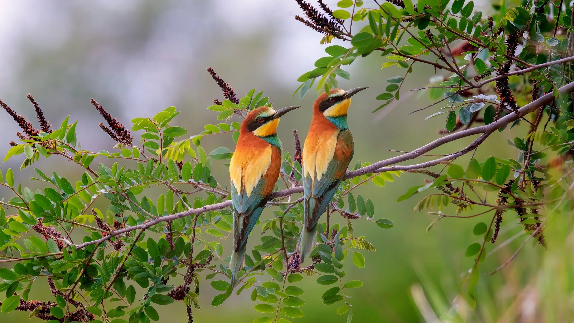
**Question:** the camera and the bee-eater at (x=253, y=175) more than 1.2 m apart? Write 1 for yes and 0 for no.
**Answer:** 0

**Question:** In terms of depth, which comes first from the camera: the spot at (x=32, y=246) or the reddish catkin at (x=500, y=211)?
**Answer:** It's the reddish catkin at (x=500, y=211).

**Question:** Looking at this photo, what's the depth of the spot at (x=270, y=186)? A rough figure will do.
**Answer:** The camera is 0.67 m from the spot at (x=270, y=186).

